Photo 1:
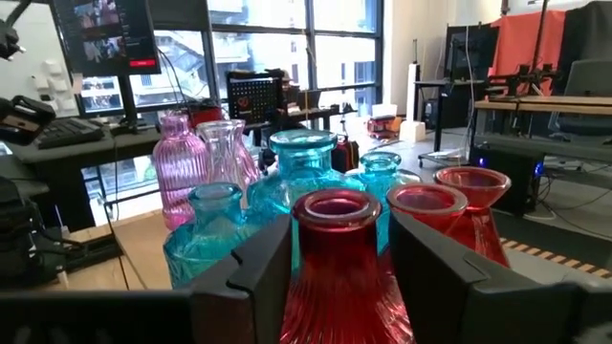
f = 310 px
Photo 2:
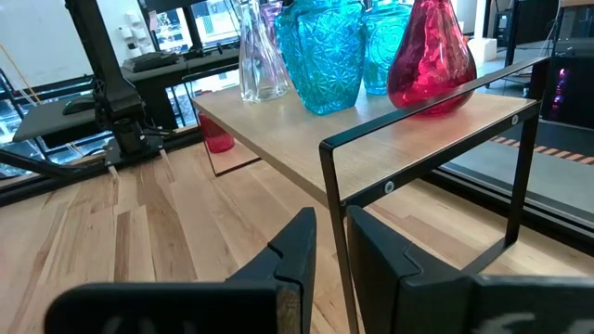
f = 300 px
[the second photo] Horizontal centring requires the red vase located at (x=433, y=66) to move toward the left.
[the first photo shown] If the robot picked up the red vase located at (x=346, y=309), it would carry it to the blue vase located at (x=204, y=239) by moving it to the left in the frame.
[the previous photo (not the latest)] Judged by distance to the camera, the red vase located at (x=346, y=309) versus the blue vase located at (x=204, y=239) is closer.
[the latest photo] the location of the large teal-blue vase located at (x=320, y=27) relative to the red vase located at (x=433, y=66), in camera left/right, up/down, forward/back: 84 millimeters to the left, 43 millimeters up and 29 millimeters forward
